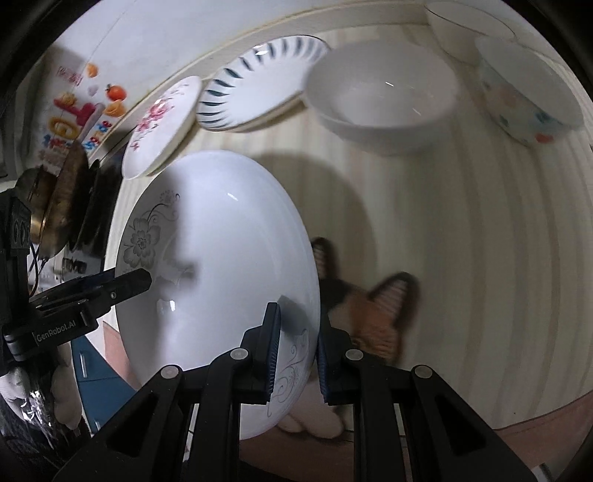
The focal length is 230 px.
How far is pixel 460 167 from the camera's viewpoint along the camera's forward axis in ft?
0.48

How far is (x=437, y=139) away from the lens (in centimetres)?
15.6

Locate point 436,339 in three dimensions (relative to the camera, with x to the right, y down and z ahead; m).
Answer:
(0.102, 0.065, 0.140)

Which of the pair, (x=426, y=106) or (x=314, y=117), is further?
(x=314, y=117)

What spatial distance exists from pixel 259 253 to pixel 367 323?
0.306ft

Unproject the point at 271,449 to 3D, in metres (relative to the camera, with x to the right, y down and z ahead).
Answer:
(-0.027, 0.198, 0.166)

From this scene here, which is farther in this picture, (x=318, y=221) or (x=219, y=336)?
(x=318, y=221)

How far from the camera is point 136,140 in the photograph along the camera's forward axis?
348mm

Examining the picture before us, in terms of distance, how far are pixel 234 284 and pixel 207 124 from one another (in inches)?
8.59

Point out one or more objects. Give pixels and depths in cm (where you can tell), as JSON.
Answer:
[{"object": "spotted bowl", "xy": [526, 93]}, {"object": "white bowl", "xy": [382, 96], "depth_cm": 18.3}, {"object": "pan", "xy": [56, 208]}]

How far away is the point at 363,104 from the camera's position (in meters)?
0.19

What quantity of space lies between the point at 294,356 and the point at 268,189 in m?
0.08

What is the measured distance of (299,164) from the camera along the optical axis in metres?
0.20

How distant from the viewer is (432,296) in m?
0.15

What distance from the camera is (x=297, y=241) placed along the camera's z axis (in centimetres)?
10.5

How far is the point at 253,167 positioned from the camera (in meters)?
0.12

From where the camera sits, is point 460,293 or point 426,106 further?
point 426,106
